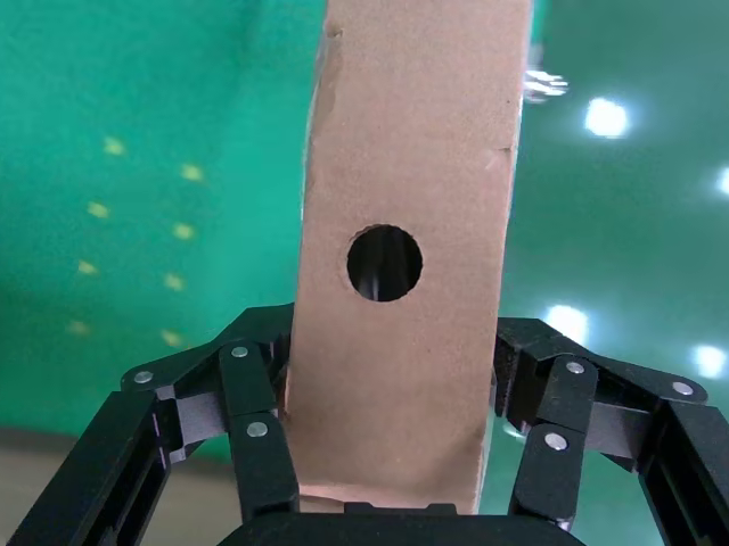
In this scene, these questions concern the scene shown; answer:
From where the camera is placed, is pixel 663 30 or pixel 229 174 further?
pixel 663 30

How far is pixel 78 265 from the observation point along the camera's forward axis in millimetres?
423

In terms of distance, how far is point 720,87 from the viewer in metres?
0.71

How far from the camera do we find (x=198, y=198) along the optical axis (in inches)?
18.19

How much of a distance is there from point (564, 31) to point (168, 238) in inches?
21.07

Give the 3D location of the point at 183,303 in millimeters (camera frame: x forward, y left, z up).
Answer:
(454, 167, -28)

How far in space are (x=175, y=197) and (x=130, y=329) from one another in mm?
127

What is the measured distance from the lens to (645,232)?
645 millimetres

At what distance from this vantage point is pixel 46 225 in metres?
0.42

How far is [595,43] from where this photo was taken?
643 millimetres

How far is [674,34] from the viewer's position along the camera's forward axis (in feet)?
2.26

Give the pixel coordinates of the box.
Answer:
(408, 251)

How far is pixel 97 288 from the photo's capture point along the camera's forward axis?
42.8 centimetres

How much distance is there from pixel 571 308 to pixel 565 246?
7.6cm

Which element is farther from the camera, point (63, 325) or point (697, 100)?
point (697, 100)

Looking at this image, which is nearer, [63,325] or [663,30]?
[63,325]

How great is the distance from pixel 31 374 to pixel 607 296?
62.3 cm

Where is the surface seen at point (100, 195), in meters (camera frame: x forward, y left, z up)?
(0.433, 0.235, 0.070)
